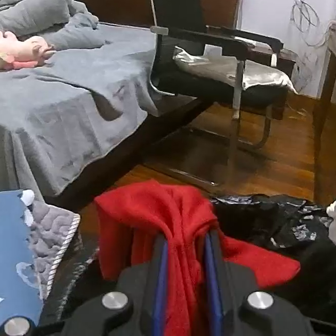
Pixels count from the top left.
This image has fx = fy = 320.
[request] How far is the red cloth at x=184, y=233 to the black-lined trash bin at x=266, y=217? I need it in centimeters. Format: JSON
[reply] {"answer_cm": 25.3}
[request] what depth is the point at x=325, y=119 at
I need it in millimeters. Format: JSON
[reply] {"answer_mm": 1610}
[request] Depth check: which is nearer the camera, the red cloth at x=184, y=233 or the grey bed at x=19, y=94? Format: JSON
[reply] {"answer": "red cloth"}
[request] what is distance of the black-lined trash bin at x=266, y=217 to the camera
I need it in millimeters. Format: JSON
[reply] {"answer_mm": 344}
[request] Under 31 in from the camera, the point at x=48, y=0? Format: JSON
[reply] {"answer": false}
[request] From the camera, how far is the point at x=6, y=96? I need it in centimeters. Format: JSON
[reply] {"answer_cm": 81.6}
